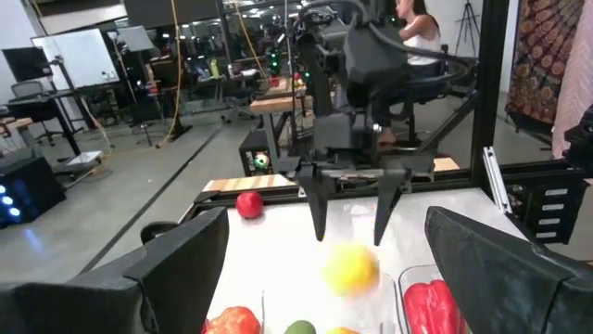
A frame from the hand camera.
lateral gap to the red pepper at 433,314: 13.9cm to the right
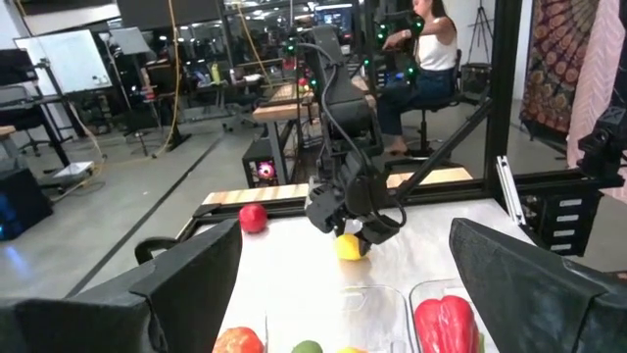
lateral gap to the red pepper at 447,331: 12.8cm to the right
